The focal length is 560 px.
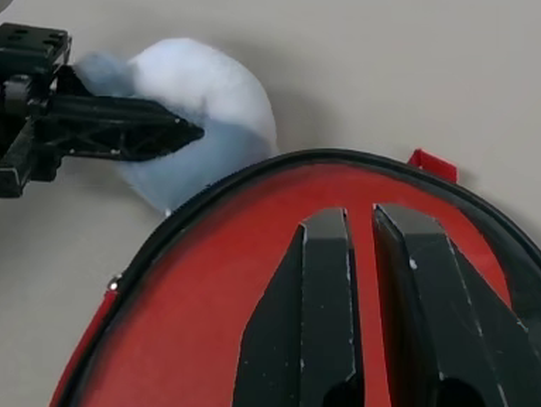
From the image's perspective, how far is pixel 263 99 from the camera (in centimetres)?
25.0

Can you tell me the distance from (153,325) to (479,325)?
0.169 metres

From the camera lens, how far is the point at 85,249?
27.9cm

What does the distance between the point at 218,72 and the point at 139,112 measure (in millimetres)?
39

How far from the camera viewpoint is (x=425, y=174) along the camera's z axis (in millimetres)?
225

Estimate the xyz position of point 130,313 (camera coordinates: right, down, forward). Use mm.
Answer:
(-54, 42, 222)

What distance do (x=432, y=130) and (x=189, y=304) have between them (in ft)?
0.450

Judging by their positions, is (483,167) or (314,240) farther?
(483,167)

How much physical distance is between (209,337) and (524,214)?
5.26 inches

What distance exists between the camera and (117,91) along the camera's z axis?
0.249m

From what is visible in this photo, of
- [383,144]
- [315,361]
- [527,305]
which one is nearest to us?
[315,361]

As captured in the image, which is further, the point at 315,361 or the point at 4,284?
the point at 4,284

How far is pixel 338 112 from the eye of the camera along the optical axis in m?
0.286

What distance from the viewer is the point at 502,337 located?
6.5cm

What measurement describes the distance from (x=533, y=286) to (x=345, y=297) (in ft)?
0.488

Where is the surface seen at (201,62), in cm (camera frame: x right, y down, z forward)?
(-3.0, -6.2, 24.5)

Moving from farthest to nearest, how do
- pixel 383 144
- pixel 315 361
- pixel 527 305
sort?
pixel 383 144
pixel 527 305
pixel 315 361

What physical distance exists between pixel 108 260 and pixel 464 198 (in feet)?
0.541

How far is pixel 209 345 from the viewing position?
208 mm

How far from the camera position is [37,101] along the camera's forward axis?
23.2 centimetres

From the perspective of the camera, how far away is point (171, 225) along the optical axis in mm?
238

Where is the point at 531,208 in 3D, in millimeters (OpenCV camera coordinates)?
(107, 2, 222)

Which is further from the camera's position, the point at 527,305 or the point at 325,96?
the point at 325,96
